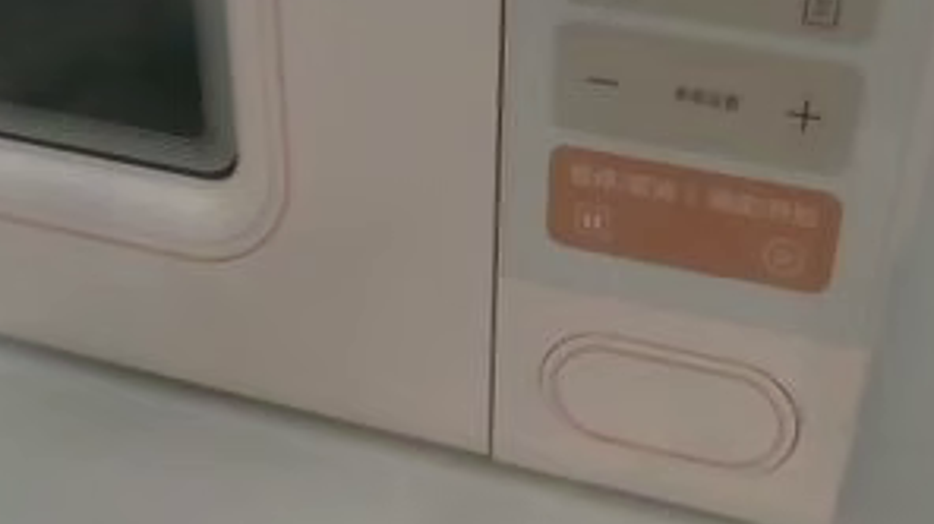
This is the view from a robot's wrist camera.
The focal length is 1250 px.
Lengthwise, the button at column 670, row 405 comes in at around 57 mm.
The picture puts the button at column 670, row 405 at a depth of 272 mm.
